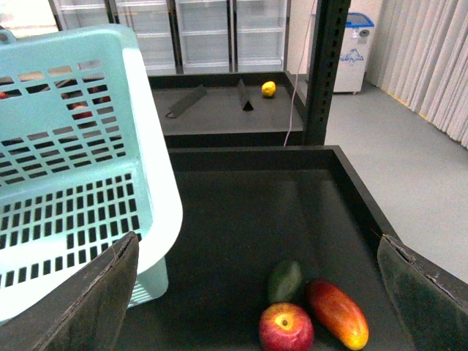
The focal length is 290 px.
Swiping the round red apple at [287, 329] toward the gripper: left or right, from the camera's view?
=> left
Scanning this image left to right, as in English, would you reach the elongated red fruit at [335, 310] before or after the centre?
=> after
